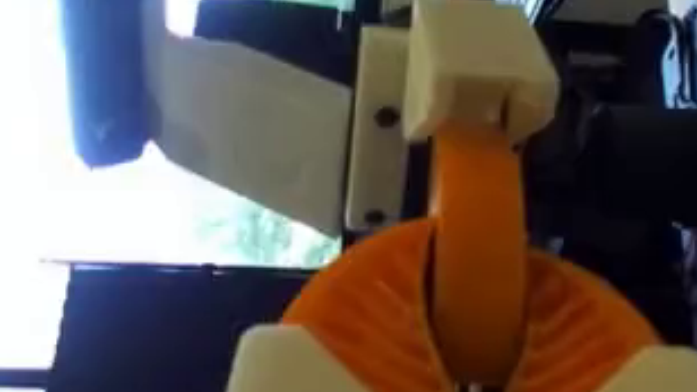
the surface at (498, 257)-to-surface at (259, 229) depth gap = 2570 millimetres
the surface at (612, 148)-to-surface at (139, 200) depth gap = 2373 millimetres
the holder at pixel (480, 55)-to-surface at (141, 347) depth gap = 1786 millimetres
